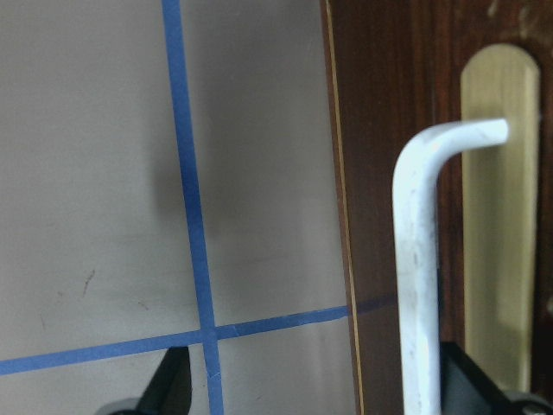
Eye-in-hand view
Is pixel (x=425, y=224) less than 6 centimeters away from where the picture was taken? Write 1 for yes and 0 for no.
0
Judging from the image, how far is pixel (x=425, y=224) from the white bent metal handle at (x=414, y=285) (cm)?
Just about 2.1 centimeters.
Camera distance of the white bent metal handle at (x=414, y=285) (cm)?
13.2 centimeters or so.
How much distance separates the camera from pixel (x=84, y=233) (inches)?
It's roughly 10.4 inches from the lens.
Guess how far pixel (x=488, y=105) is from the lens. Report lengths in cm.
13.9 centimeters from the camera.
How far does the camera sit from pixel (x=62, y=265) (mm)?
Looks like 265 millimeters.
